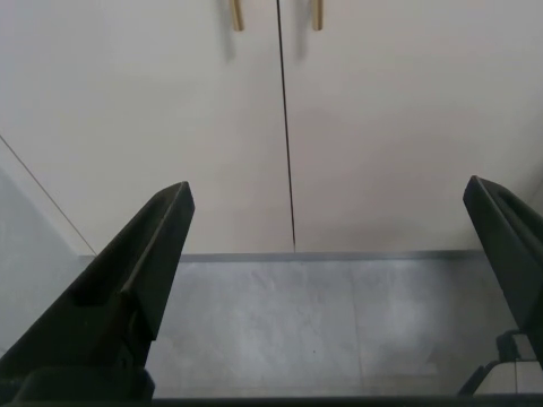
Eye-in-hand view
The cabinet doors @ x=395, y=113 lies at roughly forty-nine centimetres from the camera.
Between the spot at pixel x=18, y=34 and the spot at pixel x=264, y=198, the object deeper in the scene is the spot at pixel x=264, y=198.
Along the camera's viewing axis, the spot at pixel x=221, y=202 is sixty-six centimetres out.
